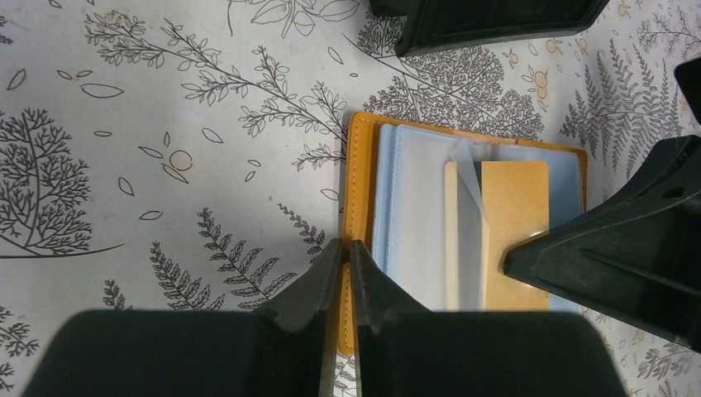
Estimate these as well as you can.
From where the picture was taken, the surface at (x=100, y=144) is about 12 centimeters away.
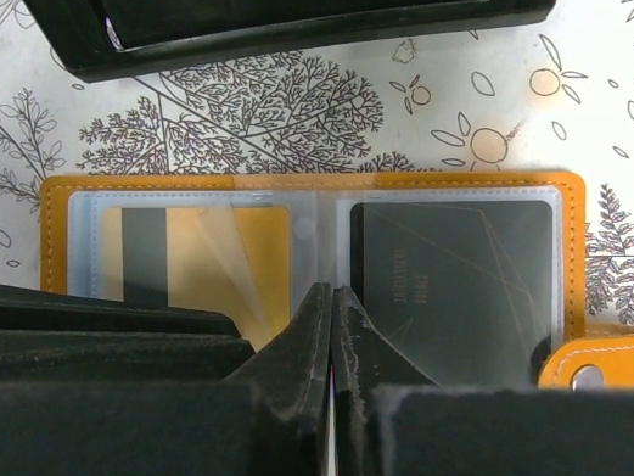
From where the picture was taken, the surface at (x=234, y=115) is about 16 centimeters away.
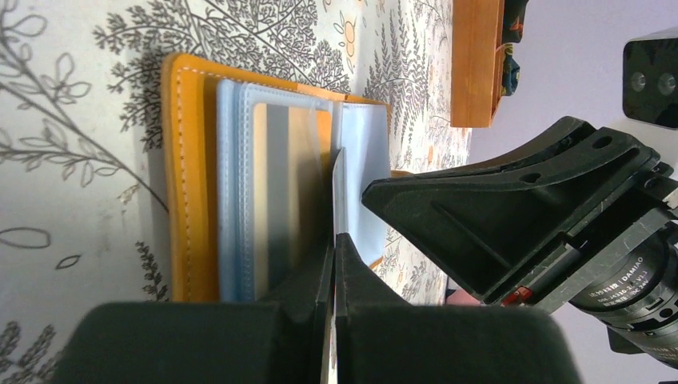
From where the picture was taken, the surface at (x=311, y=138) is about 13 centimeters away.
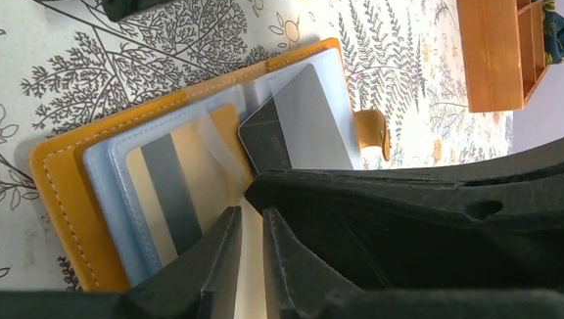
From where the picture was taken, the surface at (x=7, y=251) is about 10 centimeters away.
